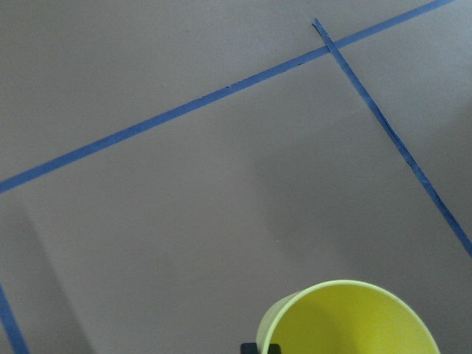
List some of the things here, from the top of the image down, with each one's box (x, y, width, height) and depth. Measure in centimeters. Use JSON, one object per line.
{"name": "blue tape", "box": [0, 0, 455, 194], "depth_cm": 30.7}
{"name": "blue tape", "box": [0, 285, 30, 69], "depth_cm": 27.0}

